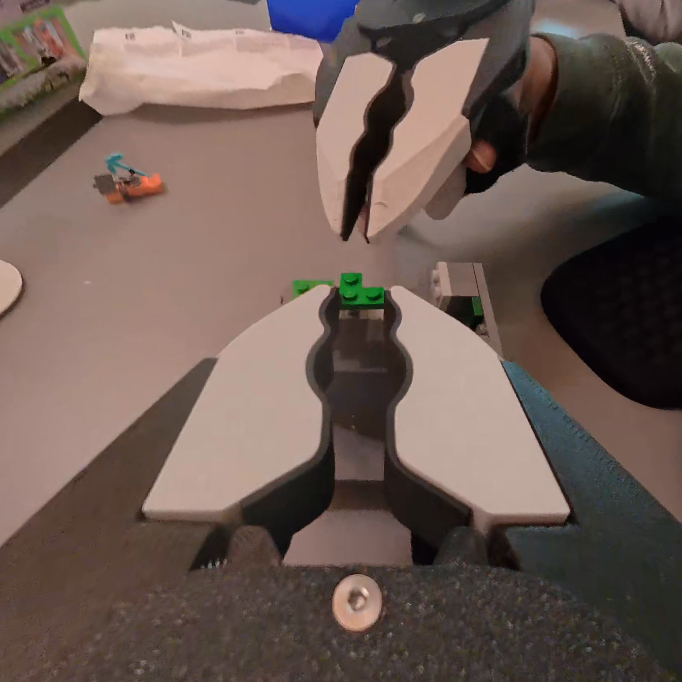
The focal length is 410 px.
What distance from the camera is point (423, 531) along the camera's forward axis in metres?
0.074

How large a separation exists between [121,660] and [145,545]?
16 mm

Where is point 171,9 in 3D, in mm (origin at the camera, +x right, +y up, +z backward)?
(-238, 471, -570)

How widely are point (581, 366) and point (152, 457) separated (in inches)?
11.09

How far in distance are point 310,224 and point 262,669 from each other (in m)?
0.324

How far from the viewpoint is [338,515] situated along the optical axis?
0.737ft

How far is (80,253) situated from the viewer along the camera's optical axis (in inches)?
12.50

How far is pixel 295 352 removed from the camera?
9.7 centimetres

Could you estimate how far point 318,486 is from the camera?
0.073m

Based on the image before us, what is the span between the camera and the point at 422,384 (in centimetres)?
8.8

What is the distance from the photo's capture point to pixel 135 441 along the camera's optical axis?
0.251 ft

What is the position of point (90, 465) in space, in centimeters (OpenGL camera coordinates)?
(-4.2, -2.1, -7.3)

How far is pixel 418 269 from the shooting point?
0.317 metres

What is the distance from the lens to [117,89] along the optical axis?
0.390 metres

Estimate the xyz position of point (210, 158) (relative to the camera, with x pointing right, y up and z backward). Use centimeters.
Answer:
(-12.1, 17.3, -38.3)
